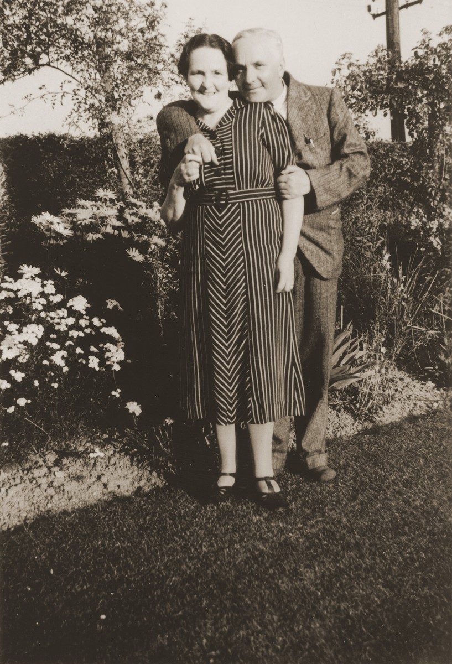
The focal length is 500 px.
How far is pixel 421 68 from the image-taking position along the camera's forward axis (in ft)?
15.9

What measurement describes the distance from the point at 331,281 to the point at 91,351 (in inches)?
69.8

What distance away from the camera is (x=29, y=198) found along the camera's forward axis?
6.60 m

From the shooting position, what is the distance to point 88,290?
359cm

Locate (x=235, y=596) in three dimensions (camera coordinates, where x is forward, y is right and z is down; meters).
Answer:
(2.06, 0.04, 1.09)

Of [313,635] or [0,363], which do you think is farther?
[0,363]

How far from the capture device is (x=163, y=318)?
3.72 m

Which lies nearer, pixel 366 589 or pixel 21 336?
pixel 366 589

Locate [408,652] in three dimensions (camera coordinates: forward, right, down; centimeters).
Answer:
(179, 65, 115)

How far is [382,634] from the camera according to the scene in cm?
186

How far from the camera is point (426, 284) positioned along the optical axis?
4.60m

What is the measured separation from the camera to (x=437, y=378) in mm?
4172

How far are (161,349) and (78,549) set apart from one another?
59.1 inches

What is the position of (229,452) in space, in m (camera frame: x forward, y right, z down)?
(2.49, 0.02, 0.60)

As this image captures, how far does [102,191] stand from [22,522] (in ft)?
7.49

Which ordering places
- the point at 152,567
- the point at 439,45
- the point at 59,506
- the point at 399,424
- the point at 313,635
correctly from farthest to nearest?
the point at 439,45, the point at 399,424, the point at 59,506, the point at 152,567, the point at 313,635

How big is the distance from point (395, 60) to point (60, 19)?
10.9 ft

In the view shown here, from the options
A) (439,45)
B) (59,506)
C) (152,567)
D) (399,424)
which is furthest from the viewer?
(439,45)

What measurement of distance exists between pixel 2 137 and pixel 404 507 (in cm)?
701

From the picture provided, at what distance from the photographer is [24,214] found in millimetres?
6352

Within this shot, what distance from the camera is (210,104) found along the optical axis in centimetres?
215

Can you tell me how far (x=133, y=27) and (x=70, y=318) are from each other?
3558mm

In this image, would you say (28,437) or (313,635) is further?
(28,437)
